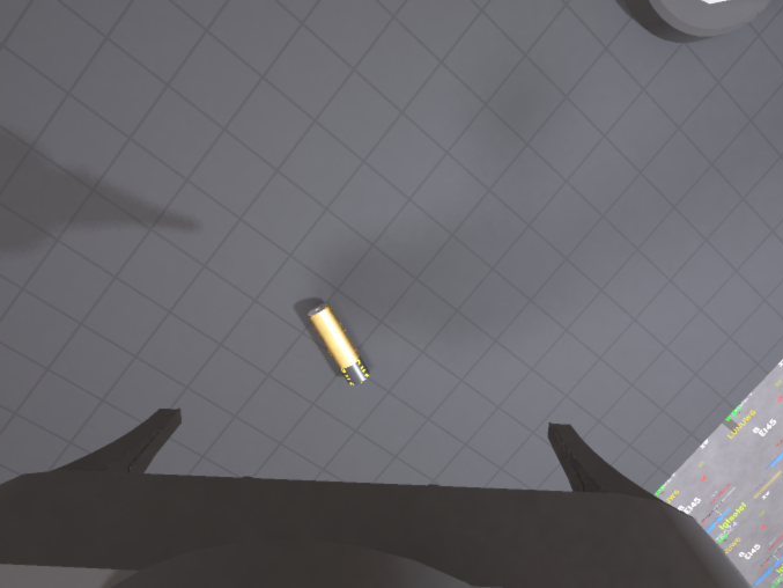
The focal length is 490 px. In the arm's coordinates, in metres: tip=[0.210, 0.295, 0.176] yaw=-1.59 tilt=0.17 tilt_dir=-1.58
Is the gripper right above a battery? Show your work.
Battery: pixel (338, 344)
Where the gripper would land: (340, 288)
Gap right in the image ≈ -0.001 m
Gap up in the image ≈ -0.029 m
Image right, in the arm's axes = (cos(yaw), sin(yaw)) = (cos(-1.59), sin(-1.59)) = (-0.019, -1.000)
Image up, in the arm's axes = (-sin(yaw), cos(yaw)) = (1.000, -0.019)
Move = gap right · image right + gap up · image up = -0.001 · (-0.019, -1.000) + (-0.029) · (1.000, -0.019) = (-0.029, 0.002) m
Target = tip + move = (0.210, 0.295) + (-0.029, 0.002) = (0.181, 0.297) m
Distance to move = √((-0.029)² + 0.002²) = 0.029 m
Lined up (within 0.02 m)? 0.029 ≥ 0.02, so no
